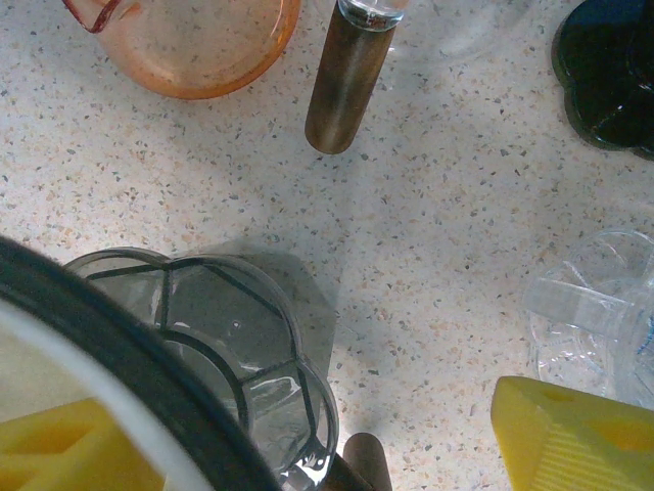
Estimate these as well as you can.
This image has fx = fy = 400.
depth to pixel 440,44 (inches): 8.0
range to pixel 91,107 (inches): 8.3
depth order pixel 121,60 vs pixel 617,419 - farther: pixel 121,60
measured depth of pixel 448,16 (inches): 8.0
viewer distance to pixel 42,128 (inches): 8.3
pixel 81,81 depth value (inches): 8.3
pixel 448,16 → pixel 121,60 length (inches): 6.8
